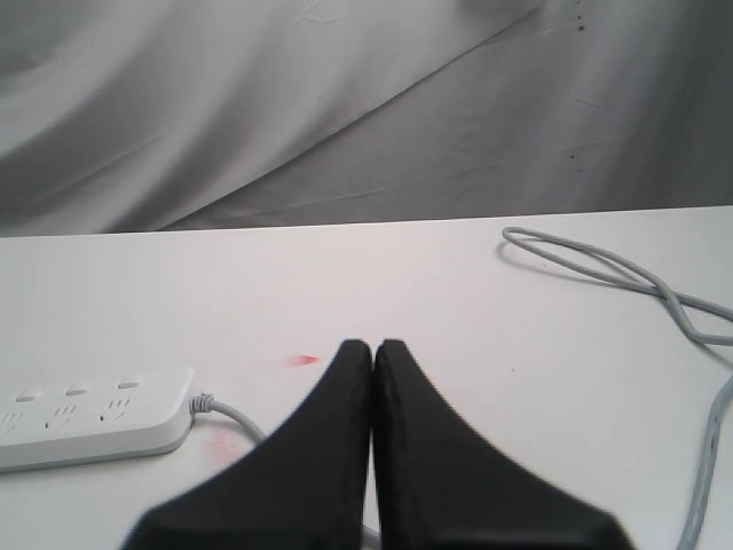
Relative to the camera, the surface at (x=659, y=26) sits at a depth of 42 in.
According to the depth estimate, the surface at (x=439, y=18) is 44 in from the camera.
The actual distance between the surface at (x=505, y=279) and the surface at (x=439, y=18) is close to 29 in.
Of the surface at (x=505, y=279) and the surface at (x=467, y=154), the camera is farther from the surface at (x=467, y=154).
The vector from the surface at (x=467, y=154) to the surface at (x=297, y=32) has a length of 17 in.
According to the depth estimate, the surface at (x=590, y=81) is 45 in from the camera.
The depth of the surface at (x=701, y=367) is 17 in.
